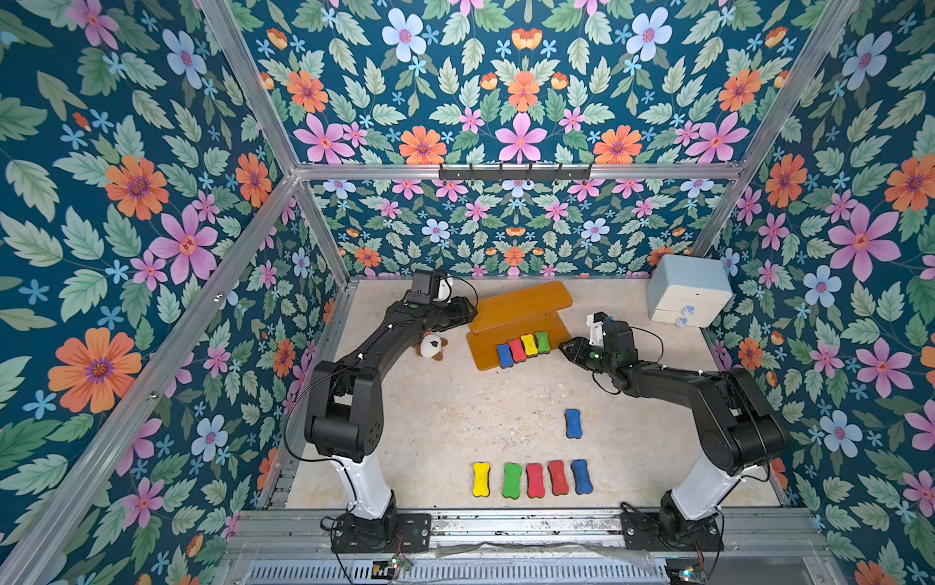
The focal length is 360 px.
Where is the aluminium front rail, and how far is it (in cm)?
(458, 543), 74.4 cm
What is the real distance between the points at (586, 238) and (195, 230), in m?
0.990
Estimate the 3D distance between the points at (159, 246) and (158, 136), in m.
0.189
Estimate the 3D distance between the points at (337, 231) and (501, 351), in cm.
64.1
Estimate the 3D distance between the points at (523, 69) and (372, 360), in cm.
69.3
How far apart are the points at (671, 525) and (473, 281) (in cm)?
87.1
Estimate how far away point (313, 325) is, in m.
1.103
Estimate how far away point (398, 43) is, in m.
0.744
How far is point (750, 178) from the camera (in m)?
0.949
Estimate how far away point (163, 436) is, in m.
0.613
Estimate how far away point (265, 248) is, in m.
0.880
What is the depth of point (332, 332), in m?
1.131
